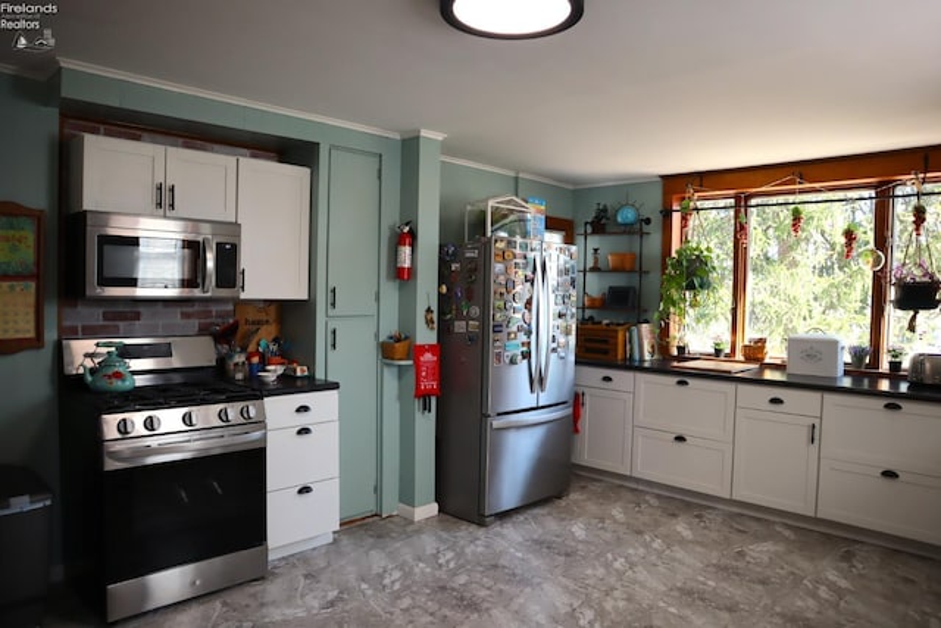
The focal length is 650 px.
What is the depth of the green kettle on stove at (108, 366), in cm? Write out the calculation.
Opposite edges: (83, 376), (134, 376)
Actual size ≈ 23.1 cm
Size in pixels = 134 - 83 = 51 px
Depth = focal length × actual size / size in pixels = 650 × 23.1 / 51 = 294.4 cm
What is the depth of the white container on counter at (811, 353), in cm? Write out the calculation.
Opposite edges: (786, 355), (844, 355)
Actual size ≈ 37.2 cm
Size in pixels = 844 - 786 = 58 px
Depth = focal length × actual size / size in pixels = 650 × 37.2 / 58 = 416.9 cm
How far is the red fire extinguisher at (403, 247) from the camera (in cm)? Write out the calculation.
Opposite edges: (405, 222), (403, 281)
Actual size ≈ 35.2 cm
Size in pixels = √((405 - 403)² + (281 - 222)²) = 59 px
Depth = focal length × actual size / size in pixels = 650 × 35.2 / 59 = 387.8 cm
